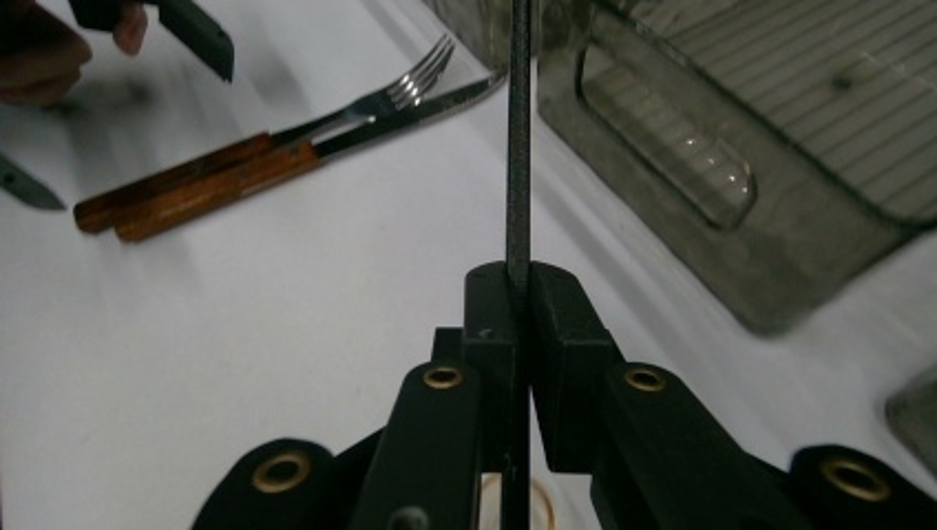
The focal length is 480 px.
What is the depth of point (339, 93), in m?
0.26
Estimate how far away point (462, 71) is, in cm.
25.8
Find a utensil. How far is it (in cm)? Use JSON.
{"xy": [405, 91], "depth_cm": 25.3}
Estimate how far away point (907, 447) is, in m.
0.15
